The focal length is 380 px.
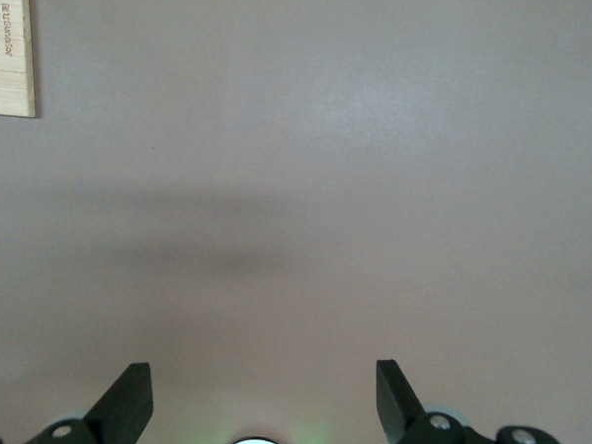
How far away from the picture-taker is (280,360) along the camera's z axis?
2.182 feet

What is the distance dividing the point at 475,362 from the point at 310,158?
17.94 inches

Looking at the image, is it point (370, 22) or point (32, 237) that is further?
point (32, 237)

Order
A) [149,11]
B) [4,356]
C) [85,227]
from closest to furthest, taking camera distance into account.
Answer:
[149,11]
[85,227]
[4,356]

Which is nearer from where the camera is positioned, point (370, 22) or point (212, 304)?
point (370, 22)

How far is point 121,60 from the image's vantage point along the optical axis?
22.44 inches

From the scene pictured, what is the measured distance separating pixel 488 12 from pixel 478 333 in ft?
1.658

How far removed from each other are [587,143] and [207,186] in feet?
1.939

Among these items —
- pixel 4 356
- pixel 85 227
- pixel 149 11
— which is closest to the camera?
pixel 149 11

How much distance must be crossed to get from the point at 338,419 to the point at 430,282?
30.2 centimetres

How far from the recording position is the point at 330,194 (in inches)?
23.91

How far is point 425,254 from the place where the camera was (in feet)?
2.051

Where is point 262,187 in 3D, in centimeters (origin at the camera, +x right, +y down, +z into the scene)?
(-5.3, -5.4, 60.6)

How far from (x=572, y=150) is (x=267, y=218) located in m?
0.484

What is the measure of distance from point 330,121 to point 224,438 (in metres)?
0.596

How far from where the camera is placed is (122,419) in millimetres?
121

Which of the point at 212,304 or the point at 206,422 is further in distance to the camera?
the point at 206,422

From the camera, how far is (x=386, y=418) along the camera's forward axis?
5.29 inches

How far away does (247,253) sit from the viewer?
627 millimetres

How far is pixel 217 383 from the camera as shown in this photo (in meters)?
0.675

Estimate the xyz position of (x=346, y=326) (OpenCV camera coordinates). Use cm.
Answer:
(8.6, 17.8, 65.1)

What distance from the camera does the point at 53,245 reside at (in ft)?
2.056

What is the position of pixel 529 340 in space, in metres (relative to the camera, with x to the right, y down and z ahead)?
(0.401, 0.205, 0.654)
